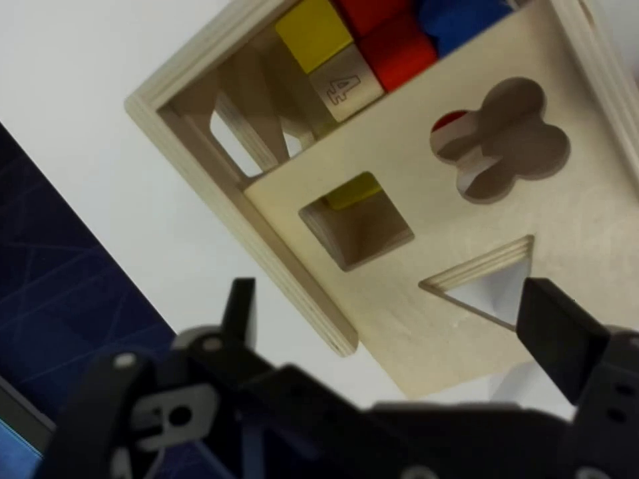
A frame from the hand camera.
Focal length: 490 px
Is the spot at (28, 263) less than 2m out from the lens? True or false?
True.
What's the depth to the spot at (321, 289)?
Roughly 0.212m.
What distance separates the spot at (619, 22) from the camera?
Roughly 0.253m.
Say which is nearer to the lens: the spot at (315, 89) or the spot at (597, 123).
The spot at (597, 123).
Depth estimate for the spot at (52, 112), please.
Roughly 0.317m.
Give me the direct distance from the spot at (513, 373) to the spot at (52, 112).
Roughly 0.322m.
